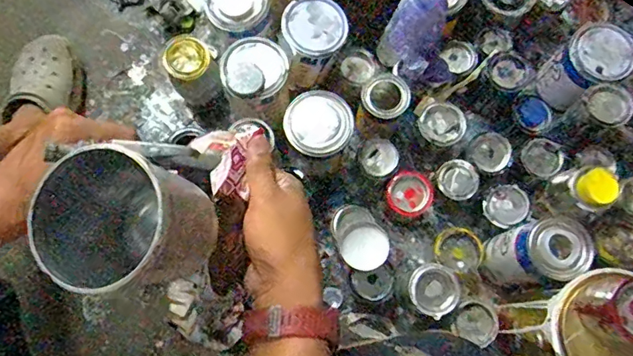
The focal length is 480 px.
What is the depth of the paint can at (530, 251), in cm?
67.8
